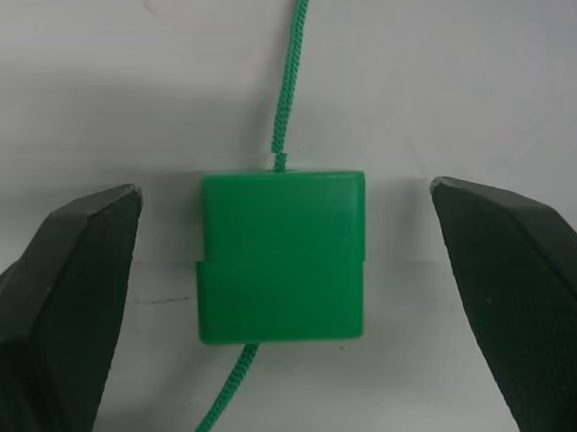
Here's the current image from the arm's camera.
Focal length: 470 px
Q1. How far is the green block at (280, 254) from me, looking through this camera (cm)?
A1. ~8.9 centimetres.

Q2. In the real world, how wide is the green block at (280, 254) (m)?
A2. ~0.031 metres.

